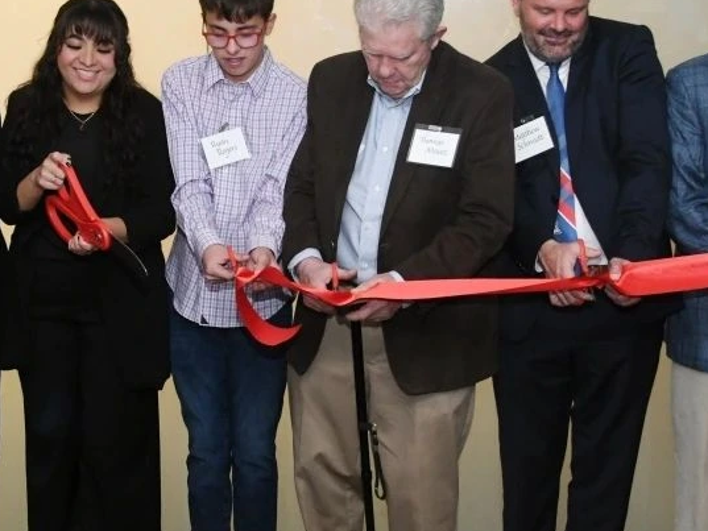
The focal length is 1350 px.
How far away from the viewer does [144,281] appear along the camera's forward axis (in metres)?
3.52

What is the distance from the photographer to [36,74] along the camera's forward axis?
11.4 feet

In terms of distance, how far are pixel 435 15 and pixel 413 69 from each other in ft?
0.45

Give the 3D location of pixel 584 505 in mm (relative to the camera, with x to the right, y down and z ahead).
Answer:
(601, 627, 3614)

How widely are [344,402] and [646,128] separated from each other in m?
1.03

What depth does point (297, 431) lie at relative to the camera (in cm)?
359

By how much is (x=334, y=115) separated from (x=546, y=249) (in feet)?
2.04

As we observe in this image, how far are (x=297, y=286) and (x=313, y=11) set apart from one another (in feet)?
4.74

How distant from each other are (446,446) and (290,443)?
50.9 inches

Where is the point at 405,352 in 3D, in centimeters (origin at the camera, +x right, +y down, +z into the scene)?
(13, 21, 337)

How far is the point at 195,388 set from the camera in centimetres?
361

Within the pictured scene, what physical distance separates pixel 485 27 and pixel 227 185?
1.34 meters

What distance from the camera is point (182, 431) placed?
467 cm

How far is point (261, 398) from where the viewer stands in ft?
11.8

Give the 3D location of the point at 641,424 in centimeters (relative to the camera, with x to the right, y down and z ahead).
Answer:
(75, 41, 360)

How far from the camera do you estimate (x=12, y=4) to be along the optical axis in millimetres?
4463

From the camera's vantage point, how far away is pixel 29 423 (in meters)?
3.63

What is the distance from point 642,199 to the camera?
3415mm
